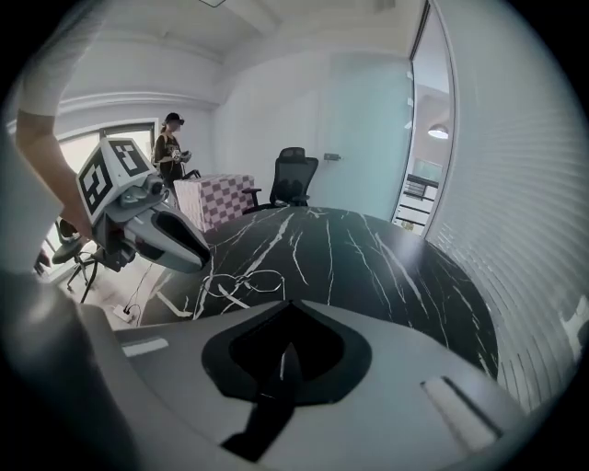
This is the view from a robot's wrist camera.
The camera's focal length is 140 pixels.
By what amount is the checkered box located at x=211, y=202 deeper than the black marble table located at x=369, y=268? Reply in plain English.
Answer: Close to 0.86 meters.
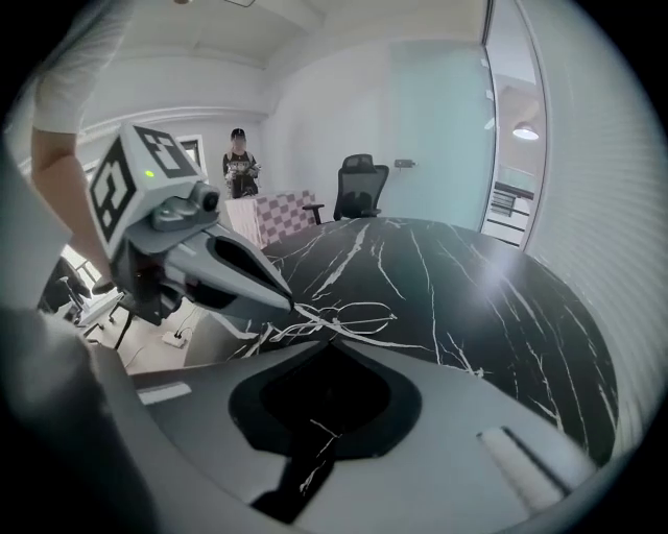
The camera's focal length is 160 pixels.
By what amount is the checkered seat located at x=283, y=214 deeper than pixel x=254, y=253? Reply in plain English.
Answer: Close to 1.14 meters.
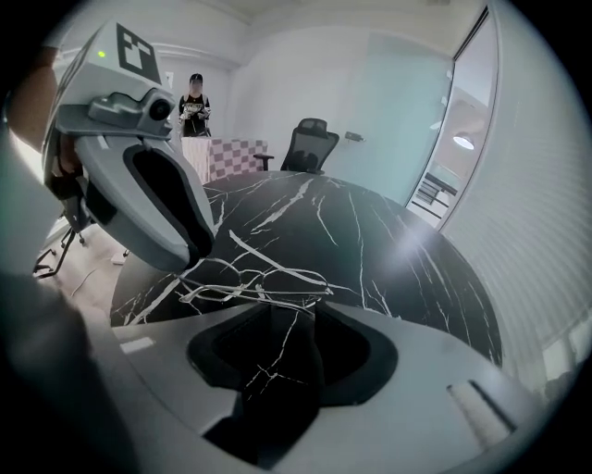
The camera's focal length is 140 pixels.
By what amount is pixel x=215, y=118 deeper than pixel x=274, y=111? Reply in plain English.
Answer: Close to 0.39 meters.
